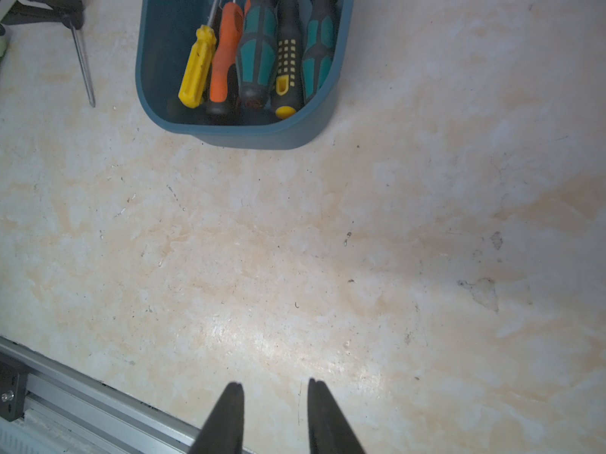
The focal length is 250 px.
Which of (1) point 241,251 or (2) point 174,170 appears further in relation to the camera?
(2) point 174,170

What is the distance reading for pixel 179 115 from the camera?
216 mm

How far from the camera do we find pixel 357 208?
0.723 feet

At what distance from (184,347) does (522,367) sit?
0.282 meters

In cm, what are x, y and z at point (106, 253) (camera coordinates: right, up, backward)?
(-23.0, -2.9, -27.3)

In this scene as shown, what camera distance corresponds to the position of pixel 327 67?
0.656ft

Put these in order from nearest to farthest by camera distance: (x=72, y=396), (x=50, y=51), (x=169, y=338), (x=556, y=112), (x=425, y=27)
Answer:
(x=556, y=112) → (x=425, y=27) → (x=169, y=338) → (x=72, y=396) → (x=50, y=51)

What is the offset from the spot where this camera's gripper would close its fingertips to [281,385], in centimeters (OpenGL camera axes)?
(-1.0, -7.9, -13.1)

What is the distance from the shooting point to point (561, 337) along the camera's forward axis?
0.620 feet

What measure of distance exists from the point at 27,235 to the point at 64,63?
215 millimetres

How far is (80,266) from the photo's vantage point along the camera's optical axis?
28.0cm

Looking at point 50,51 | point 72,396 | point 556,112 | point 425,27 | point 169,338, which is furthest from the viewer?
point 50,51

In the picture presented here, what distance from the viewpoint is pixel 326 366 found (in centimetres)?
21.7

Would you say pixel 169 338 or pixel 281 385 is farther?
pixel 169 338

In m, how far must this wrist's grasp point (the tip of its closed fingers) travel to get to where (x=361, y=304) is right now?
0.135

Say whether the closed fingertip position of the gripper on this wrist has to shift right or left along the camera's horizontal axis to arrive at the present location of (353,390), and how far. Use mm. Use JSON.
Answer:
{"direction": "right", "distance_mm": 50}

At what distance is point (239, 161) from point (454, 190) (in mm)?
182

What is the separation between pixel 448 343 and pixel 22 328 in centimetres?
49.2

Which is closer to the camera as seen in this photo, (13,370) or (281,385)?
(281,385)

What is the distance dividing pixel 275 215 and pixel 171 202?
11.8cm

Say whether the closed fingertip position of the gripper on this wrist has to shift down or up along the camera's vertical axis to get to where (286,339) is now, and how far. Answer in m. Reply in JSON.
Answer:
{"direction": "down", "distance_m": 0.040}

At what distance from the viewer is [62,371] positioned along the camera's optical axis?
27.7cm

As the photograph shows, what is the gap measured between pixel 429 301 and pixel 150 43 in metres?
0.292

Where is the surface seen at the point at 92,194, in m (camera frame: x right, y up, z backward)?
(-0.254, 0.037, -0.282)

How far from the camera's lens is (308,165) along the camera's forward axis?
0.231 m

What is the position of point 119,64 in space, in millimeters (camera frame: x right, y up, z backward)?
(-215, 177, -285)

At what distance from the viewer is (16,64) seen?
32.2 centimetres
